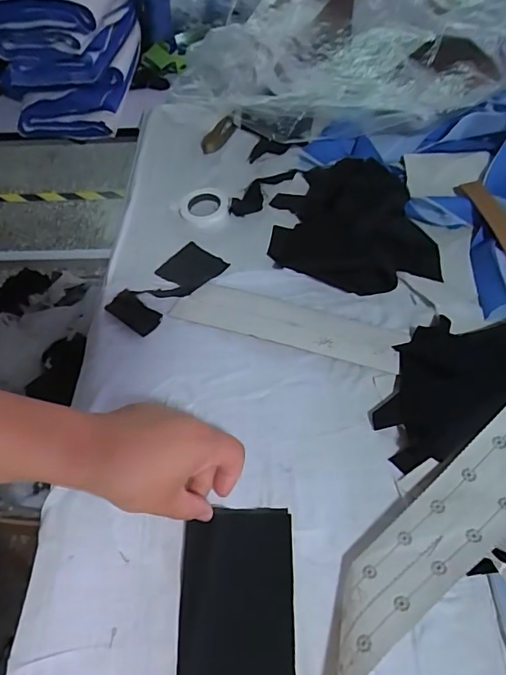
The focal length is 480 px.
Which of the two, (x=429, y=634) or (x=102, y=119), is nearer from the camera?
(x=429, y=634)

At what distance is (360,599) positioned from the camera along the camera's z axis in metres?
0.314

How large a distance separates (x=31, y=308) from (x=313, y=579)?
33.60 inches

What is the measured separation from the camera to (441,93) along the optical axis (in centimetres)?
67.7

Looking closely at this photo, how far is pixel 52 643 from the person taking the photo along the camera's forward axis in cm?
33.0

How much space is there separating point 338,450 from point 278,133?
43.0cm

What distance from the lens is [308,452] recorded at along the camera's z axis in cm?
40.2

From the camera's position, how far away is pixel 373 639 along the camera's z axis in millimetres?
292

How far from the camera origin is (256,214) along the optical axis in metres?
0.571

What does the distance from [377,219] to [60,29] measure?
60.1cm

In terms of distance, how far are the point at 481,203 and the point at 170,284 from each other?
0.352 meters

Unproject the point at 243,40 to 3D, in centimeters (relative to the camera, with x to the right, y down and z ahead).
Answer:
(-1.5, -45.5, 73.1)

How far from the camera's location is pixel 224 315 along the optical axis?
1.579 ft

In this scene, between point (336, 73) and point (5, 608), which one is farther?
point (5, 608)

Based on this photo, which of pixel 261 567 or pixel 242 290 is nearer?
pixel 261 567

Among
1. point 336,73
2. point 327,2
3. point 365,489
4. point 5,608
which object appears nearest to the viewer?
point 365,489

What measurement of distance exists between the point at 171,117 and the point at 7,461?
590 millimetres

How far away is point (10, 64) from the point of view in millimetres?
786

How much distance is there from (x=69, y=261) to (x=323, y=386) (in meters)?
1.314

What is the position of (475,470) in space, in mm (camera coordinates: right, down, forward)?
(164, 99, 353)

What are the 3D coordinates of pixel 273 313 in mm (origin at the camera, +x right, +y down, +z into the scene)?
(21, -24, 482)

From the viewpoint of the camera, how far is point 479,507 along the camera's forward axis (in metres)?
0.336

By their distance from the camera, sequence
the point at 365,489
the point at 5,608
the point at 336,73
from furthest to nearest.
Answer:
the point at 5,608 > the point at 336,73 > the point at 365,489
